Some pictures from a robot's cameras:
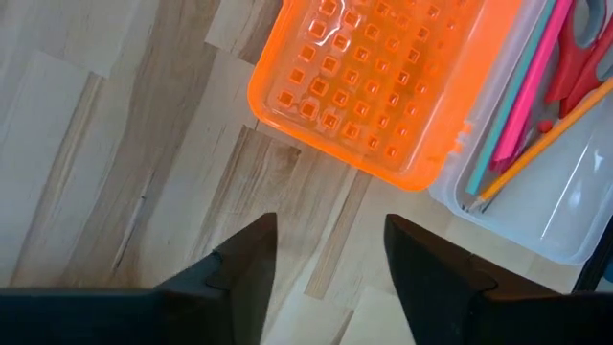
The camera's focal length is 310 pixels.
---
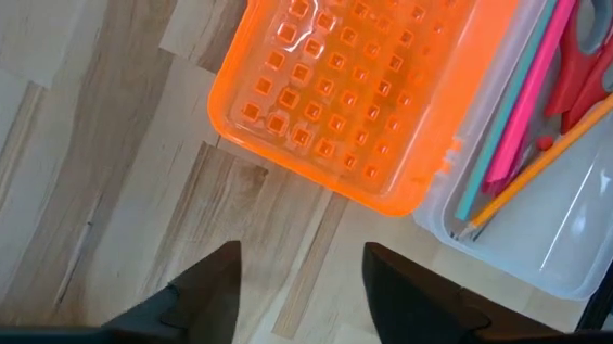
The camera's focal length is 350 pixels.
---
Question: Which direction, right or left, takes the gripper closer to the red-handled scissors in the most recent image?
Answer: right

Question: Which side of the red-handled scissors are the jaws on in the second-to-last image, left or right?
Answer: left

